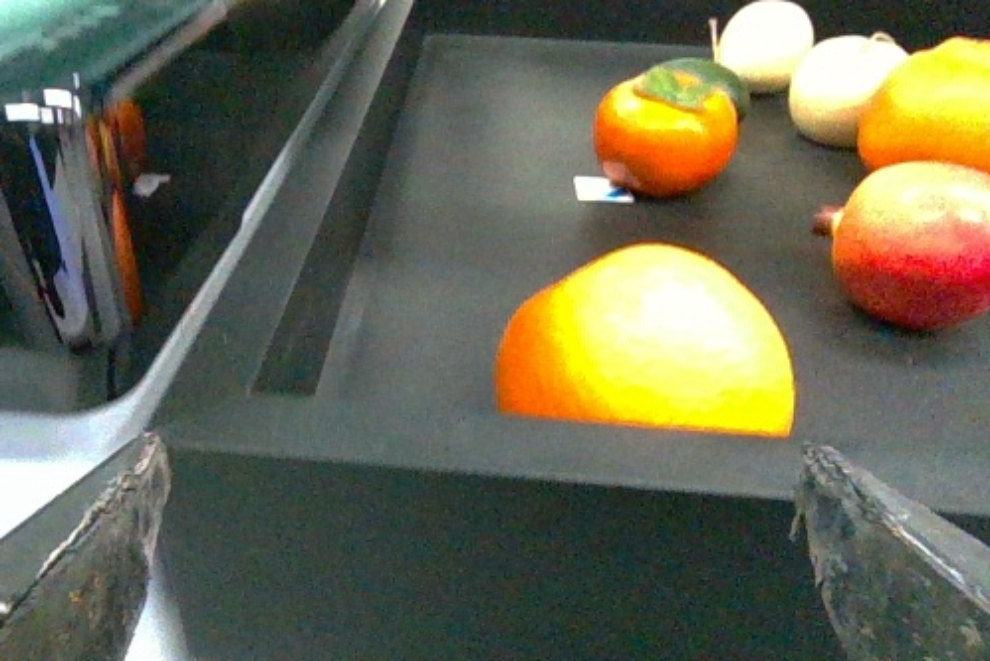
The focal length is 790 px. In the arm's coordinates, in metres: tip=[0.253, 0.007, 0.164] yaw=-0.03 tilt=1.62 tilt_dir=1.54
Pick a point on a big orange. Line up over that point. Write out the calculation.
Big orange: at (647, 342)
Spot straight below the gripper: below the picture
Gap right in the picture ~ 0.059 m
Gap up in the picture ~ 0.107 m
Picture right, in the arm's axes = (cos(yaw), sin(yaw)) = (cos(-0.03), sin(-0.03)) = (1.000, -0.030)
Picture up, in the arm's axes = (-sin(yaw), cos(yaw)) = (0.030, 1.000)
Move = gap right * picture right + gap up * picture up = 0.059 * (1.000, -0.030) + 0.107 * (0.030, 1.000) = (0.062, 0.105) m
New position = tip + move = (0.253, 0.007) + (0.062, 0.105) = (0.315, 0.112) m
Length of the move = sqrt(0.062**2 + 0.105**2) = 0.122 m
Lined up already (within 0.02 m)? 0.122 >= 0.02, so no
